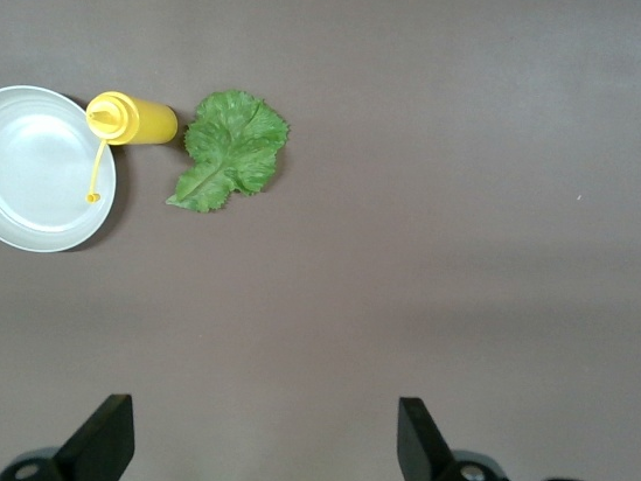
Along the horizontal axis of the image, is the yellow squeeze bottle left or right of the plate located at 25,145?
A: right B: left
A
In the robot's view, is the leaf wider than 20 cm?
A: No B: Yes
A
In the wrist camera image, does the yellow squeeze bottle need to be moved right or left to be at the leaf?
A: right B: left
A
